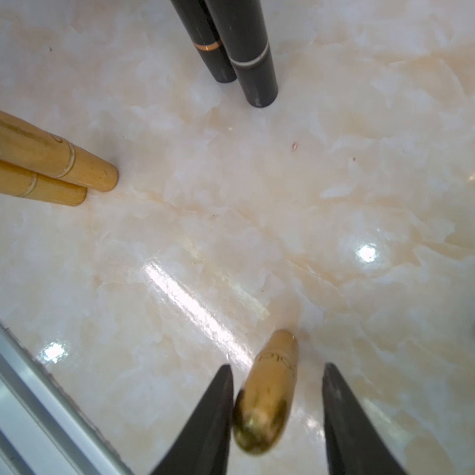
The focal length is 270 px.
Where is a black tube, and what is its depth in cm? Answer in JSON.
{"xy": [239, 19], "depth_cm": 10.3}
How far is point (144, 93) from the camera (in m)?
0.173
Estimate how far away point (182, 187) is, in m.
0.163
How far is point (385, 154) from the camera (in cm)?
14.8
